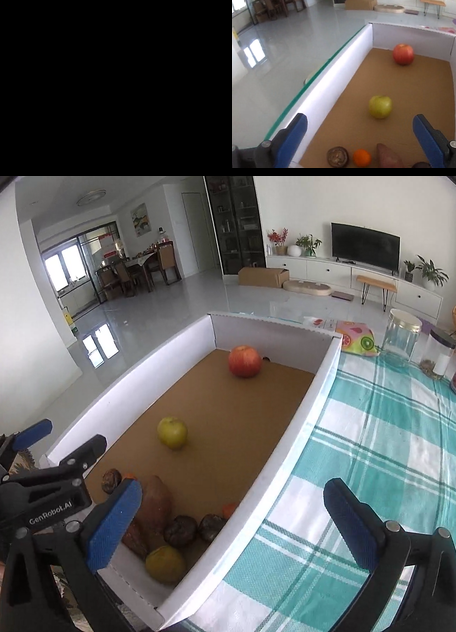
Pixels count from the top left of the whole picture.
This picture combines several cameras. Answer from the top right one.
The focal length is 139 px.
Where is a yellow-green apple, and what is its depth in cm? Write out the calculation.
Location: (380, 106)
Edge pixels: (368, 107), (392, 107)
Size in pixels = 392 − 368 = 24 px
True size ≈ 4.8 cm
Distance = focal length × true size / size in pixels = 139 × 4.8 / 24 = 27.8 cm
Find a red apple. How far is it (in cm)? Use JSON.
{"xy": [402, 54], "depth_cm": 38.0}
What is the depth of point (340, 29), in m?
2.073
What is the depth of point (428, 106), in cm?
29.0
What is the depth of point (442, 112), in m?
0.272
